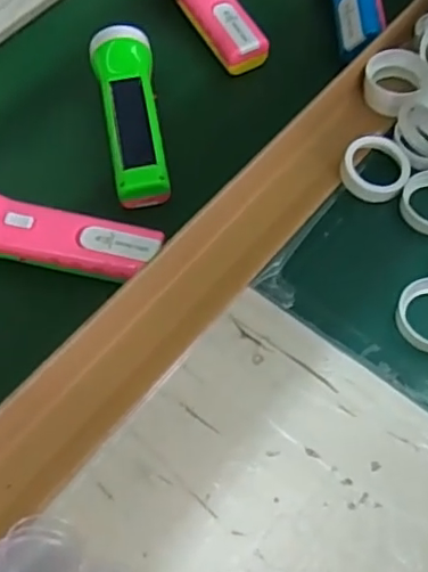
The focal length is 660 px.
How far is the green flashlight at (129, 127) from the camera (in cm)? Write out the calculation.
Edge pixels: (117, 24), (145, 207)
Real size ≈ 15.5 cm
Size in pixels = √((145 − 117)² + (207 − 24)²) = 185 px
Distance = focal length × real size ÷ size in pixels = 660 × 15.5 ÷ 185 = 55.3 cm
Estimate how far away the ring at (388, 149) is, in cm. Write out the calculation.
Edge pixels: (340, 169), (411, 169)
Real size ≈ 5.7 cm
Size in pixels = 411 − 340 = 71 px
Distance = focal length × real size ÷ size in pixels = 660 × 5.7 ÷ 71 = 53.0 cm
